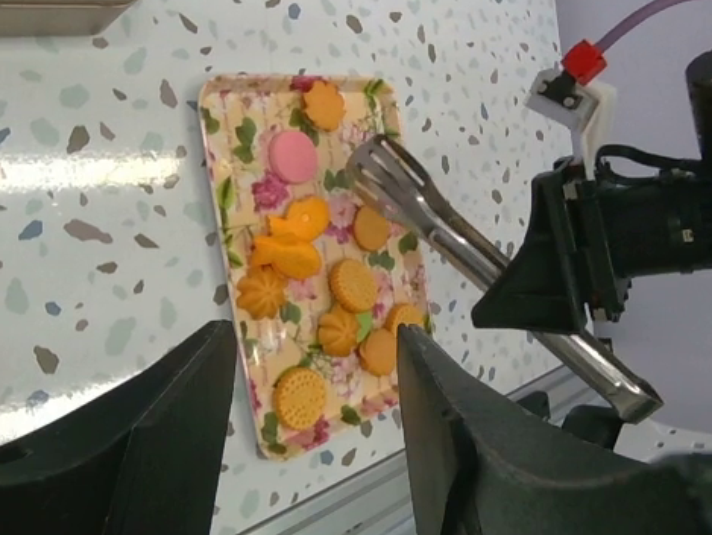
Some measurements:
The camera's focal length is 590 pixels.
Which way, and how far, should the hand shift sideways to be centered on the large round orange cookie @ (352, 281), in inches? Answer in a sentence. The lateral move that lines the hand up with the large round orange cookie @ (352, 281) is 0.6 in to the right.
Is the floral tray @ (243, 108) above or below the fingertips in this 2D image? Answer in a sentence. In the 2D image, the floral tray @ (243, 108) is above the fingertips.
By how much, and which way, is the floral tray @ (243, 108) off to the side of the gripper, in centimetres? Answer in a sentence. Compared with the fingertips, the floral tray @ (243, 108) sits off to the side by 7.0 cm to the left.
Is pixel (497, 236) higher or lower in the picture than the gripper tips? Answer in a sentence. Pixel (497, 236) is higher in the picture.
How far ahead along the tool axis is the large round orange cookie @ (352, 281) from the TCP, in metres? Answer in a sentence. The forward distance from the fingertips along the approach axis to the large round orange cookie @ (352, 281) is 0.223 m.
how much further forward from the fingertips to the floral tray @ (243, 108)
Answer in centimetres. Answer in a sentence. The forward offset of the floral tray @ (243, 108) from the gripper's fingertips along the tool axis is 30.2 cm.
